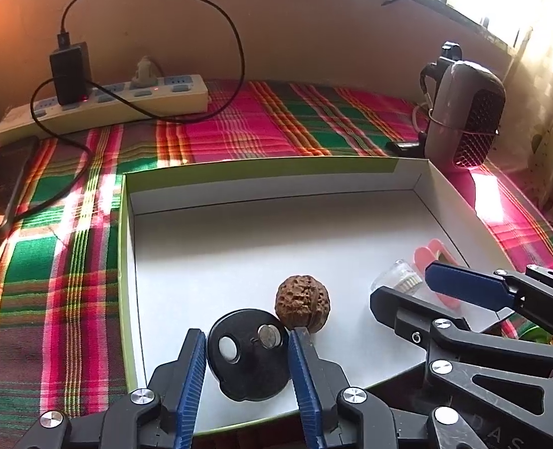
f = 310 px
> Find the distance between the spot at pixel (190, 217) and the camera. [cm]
About 19.4 centimetres
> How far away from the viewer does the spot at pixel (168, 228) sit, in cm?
About 18.5 centimetres
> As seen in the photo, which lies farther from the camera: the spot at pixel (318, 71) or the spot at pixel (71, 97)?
The spot at pixel (318, 71)
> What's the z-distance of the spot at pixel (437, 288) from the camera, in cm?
About 16.3 centimetres
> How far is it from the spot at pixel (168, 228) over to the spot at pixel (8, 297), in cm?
About 11.4 centimetres
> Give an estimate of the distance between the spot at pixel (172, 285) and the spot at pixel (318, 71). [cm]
About 42.4 centimetres
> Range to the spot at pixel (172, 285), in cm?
About 15.7 centimetres
